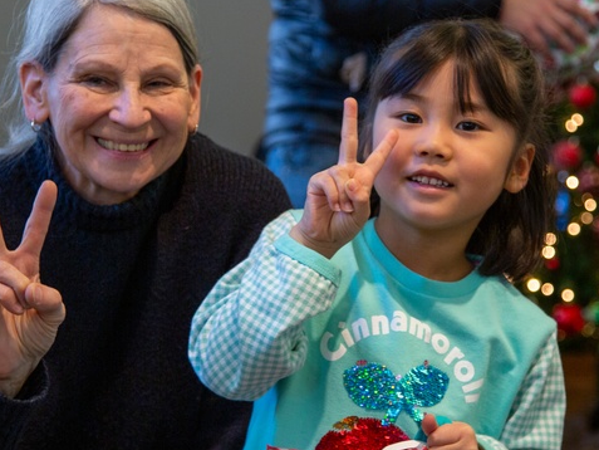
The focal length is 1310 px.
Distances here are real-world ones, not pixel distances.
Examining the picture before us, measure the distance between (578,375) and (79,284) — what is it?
142 inches

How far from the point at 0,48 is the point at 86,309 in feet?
10.1

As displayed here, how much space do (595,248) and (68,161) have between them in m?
2.57

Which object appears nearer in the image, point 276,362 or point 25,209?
point 276,362

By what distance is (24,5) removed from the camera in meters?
4.50

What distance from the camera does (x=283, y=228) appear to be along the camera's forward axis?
1.47 meters

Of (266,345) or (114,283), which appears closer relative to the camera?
(266,345)

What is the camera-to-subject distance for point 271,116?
96.1 inches

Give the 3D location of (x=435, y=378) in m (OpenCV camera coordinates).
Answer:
(0.15, 0.17, 1.44)

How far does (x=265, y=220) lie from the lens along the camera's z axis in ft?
5.62

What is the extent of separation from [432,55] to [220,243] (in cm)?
37

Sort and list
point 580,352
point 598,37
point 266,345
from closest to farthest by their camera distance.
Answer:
point 266,345 < point 598,37 < point 580,352

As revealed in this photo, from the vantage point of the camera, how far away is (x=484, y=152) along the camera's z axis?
149 centimetres

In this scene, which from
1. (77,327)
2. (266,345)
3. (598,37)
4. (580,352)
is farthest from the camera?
(580,352)

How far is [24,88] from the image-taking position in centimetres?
162

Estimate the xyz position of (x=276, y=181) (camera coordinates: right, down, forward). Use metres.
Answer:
(-0.03, -0.06, 1.78)

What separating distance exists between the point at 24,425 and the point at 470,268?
0.56m

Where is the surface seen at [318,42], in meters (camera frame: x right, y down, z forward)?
(0.03, -0.33, 2.38)

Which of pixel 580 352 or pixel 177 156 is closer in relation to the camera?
pixel 177 156

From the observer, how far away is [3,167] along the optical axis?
1636mm

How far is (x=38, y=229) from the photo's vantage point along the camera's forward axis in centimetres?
138

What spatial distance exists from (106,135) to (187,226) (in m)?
0.17

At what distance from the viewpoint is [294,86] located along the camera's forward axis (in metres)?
2.41
